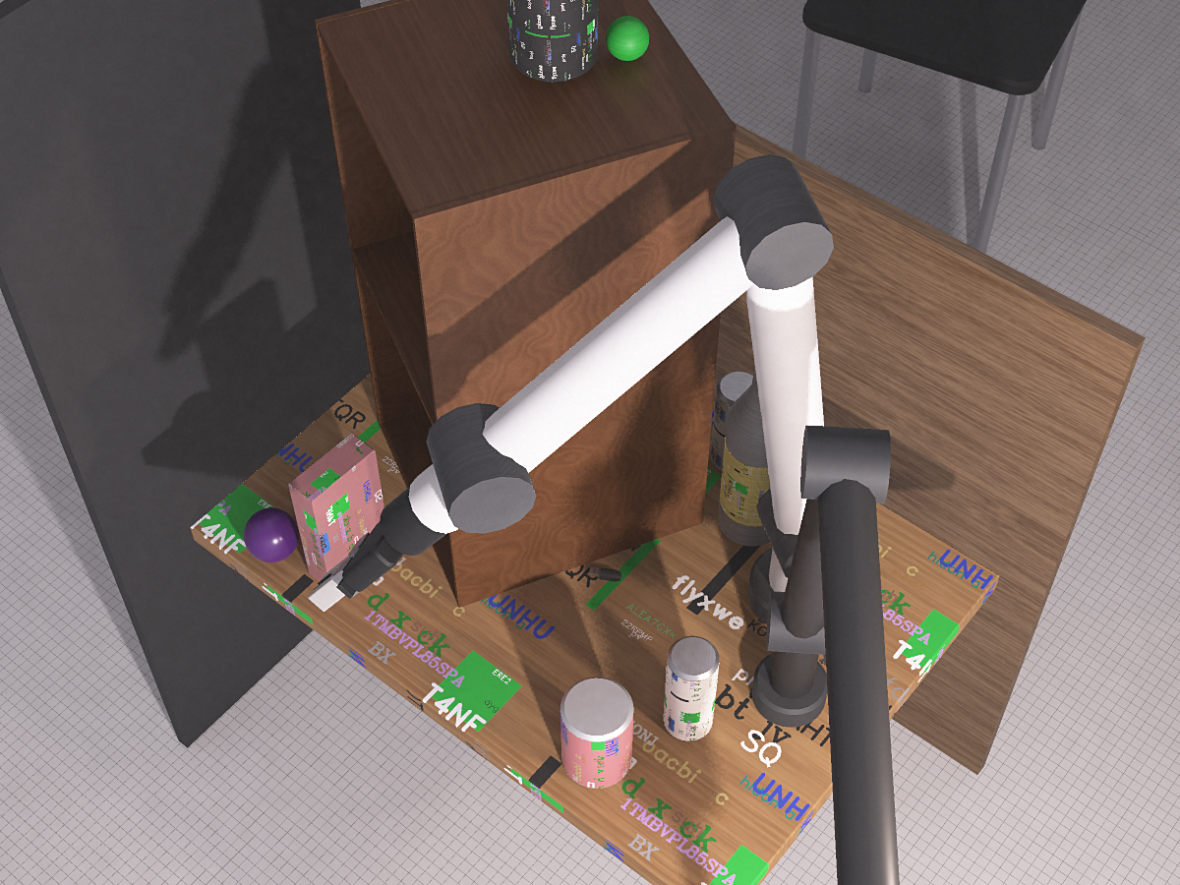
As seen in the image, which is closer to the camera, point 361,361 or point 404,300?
point 404,300

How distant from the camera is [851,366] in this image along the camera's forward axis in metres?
2.220

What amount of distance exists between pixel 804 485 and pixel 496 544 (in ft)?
1.885

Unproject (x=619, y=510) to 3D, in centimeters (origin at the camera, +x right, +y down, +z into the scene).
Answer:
(3.3, 7.6, 192.9)

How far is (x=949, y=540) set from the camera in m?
2.320

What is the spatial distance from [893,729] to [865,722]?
1436 millimetres

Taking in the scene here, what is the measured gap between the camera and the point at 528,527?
1882 millimetres

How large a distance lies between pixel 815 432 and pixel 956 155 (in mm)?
2273

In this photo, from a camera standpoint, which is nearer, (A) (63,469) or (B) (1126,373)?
(B) (1126,373)

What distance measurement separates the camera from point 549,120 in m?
1.545

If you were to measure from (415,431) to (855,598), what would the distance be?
0.868 meters

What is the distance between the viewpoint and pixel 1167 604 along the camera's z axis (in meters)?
2.849

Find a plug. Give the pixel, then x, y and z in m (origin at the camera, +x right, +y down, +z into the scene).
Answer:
(606, 573), at (0.018, 0.149, 1.960)

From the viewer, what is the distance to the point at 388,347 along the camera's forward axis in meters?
2.006

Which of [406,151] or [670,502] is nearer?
[406,151]

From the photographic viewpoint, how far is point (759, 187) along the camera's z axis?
4.709 feet

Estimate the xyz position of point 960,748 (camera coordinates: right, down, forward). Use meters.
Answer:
(0.565, 0.467, 2.642)

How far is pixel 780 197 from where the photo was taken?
142.6 cm

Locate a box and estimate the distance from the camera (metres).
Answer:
[336,502], 1.865 metres
